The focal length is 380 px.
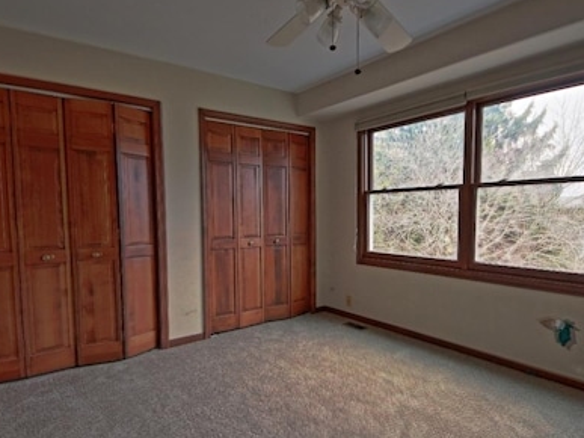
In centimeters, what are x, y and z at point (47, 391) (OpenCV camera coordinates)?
(-167, 120, 268)

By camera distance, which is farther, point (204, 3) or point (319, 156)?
point (319, 156)

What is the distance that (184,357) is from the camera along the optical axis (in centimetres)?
324

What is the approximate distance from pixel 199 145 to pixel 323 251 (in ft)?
6.25

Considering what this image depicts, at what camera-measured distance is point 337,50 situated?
3.10m

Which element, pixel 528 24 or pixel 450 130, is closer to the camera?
pixel 528 24

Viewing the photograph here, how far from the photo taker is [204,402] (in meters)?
2.45

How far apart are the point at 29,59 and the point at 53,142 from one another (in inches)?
23.4

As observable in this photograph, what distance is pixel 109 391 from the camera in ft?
8.72

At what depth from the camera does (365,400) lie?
2376 mm

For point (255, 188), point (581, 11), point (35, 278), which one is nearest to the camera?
point (581, 11)

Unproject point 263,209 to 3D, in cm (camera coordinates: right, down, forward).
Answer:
(-29, -10, 414)

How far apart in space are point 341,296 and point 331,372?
1607 mm

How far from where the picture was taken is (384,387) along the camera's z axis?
255 centimetres

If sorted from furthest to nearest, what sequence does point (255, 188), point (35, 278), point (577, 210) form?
point (255, 188) → point (35, 278) → point (577, 210)

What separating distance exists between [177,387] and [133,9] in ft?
8.36

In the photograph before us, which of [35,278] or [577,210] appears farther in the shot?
[35,278]

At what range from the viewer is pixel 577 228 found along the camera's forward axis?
2494 mm

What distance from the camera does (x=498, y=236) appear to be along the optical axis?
116 inches

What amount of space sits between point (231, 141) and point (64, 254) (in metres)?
1.79

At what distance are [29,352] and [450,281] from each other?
11.2 ft

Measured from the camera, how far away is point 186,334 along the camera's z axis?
3598 mm

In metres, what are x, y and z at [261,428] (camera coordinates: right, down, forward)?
(-0.16, 1.20, 2.13)
